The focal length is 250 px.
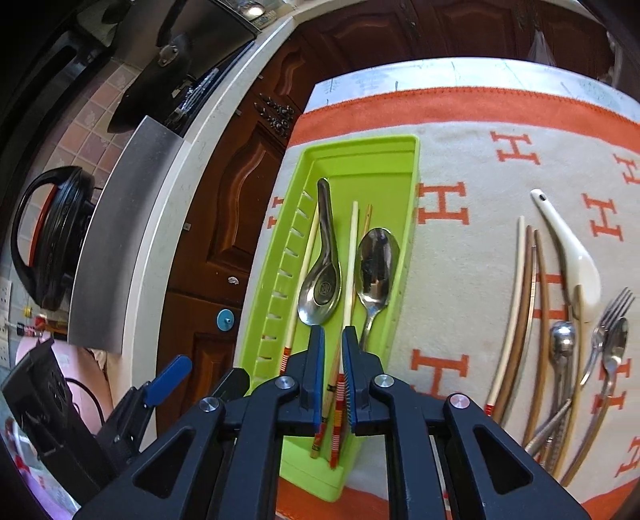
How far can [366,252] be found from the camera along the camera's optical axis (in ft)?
0.615

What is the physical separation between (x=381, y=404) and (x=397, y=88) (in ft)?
1.213

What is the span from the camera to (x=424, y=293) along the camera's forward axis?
0.186 meters

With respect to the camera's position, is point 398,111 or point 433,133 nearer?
point 433,133

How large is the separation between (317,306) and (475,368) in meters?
0.141

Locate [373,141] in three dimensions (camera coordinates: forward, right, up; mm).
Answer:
(195, 38, 118)

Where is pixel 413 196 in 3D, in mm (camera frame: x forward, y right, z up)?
(161, 58, 55)

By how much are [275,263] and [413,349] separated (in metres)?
0.138

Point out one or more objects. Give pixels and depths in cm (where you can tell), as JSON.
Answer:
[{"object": "orange-and-cream cloth", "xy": [459, 260], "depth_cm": 17.8}, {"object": "white ceramic spoon", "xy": [576, 256]}, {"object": "fork", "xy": [616, 303]}, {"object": "lime-green tray", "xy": [407, 223], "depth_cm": 15.8}, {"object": "black cooker", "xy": [48, 236]}, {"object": "cream chopstick", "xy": [352, 256], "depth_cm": 20.9}]

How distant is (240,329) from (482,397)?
25.4 cm

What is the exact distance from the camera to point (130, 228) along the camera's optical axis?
25.7 centimetres

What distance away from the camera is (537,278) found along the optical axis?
14.3 centimetres

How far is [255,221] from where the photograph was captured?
440 mm

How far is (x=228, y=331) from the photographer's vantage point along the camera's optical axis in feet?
1.259

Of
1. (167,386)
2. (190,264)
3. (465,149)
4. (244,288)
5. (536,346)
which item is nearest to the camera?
(536,346)

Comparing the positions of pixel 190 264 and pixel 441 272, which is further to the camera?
pixel 190 264

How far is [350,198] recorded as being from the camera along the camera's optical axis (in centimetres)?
24.1

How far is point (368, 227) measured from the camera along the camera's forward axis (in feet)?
0.730
